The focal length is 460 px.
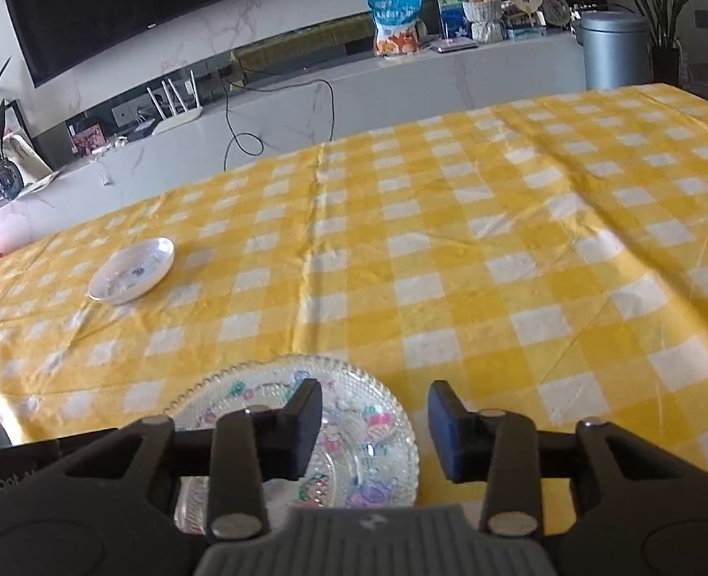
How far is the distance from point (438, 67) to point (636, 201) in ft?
4.218

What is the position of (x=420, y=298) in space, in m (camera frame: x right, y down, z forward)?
(0.041, 0.006, 0.293)

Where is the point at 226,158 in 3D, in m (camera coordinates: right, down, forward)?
(-0.449, -0.450, 1.562)

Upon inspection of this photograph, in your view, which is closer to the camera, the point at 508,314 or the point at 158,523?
the point at 158,523

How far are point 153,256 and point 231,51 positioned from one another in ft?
4.788

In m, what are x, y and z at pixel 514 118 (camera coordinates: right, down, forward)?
(0.188, -0.199, 0.505)

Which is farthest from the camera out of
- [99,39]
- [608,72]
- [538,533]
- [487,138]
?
[99,39]

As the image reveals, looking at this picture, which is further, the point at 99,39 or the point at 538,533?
the point at 99,39

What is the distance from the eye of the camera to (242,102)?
1.484m

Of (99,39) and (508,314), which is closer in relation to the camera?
(508,314)

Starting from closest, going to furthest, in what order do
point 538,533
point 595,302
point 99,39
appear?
point 538,533 < point 595,302 < point 99,39

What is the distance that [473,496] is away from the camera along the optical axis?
17.8 centimetres

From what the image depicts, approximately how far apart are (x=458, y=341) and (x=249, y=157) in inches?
57.43

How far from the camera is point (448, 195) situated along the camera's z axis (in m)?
0.392

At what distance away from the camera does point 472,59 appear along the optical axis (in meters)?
1.403

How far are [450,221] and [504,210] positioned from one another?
4.4cm

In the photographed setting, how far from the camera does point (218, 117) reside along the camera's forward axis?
1479 millimetres

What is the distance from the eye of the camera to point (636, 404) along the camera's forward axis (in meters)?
0.188

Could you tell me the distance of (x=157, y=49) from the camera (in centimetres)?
153.3

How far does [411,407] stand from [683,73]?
2.066 metres

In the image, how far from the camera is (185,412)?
0.777 ft

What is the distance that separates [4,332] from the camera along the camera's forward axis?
0.411m

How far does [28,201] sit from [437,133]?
5.951ft
